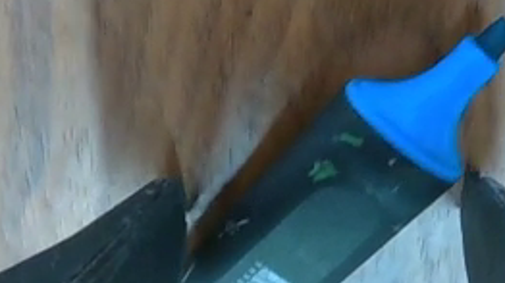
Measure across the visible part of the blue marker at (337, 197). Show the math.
True size ~ 2.5 cm
Opposite edges: (292, 146), (381, 248)
Apparent size = sqrt((381 - 292)**2 + (248 - 146)**2) = 135 px
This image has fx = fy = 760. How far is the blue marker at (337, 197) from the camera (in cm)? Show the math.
Depth = focal length * true size / apparent size = 760 * 2.5 / 135 = 14.1 cm
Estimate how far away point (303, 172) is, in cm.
13.4
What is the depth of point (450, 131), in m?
0.133
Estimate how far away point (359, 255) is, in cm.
13.9
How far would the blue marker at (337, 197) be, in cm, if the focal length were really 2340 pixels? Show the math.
Depth = focal length * true size / apparent size = 2340 * 2.5 / 135 = 43.3 cm
